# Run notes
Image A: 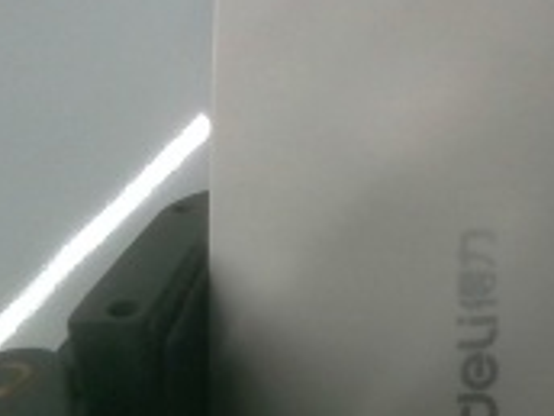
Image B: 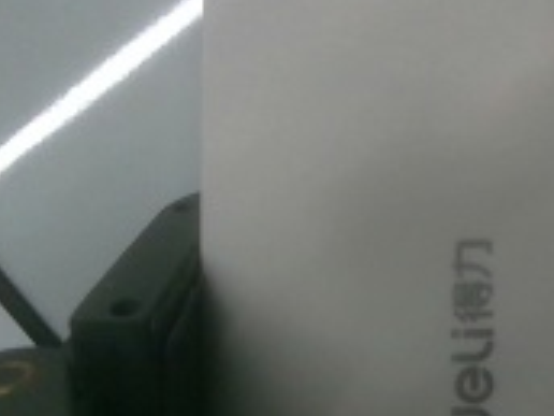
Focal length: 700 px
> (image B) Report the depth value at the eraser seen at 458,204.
Around 8.1cm.
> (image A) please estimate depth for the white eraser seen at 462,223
It's about 8.1cm away.
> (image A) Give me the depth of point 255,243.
Estimated at 8.4cm.
